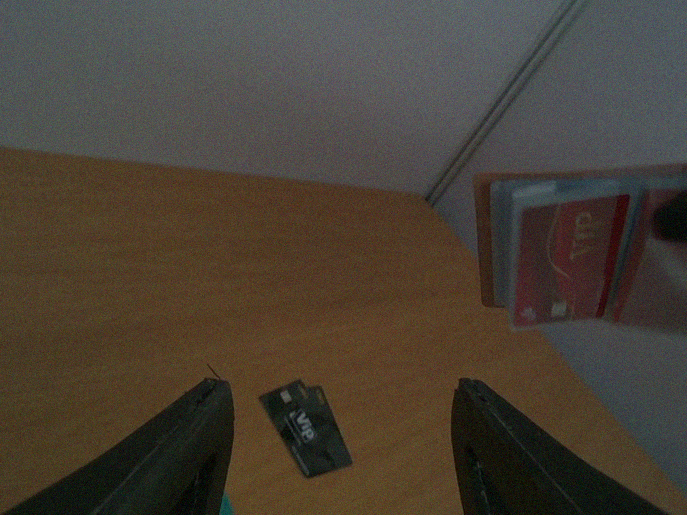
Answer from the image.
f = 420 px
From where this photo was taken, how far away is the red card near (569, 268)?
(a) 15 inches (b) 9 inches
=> b
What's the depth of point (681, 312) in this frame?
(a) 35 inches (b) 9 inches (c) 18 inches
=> b
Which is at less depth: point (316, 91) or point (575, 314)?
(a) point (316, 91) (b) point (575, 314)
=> b
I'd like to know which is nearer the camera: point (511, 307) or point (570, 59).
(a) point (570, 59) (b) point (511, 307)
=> b
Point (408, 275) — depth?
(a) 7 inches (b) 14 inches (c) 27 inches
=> c
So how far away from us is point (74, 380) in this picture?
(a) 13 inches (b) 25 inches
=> a
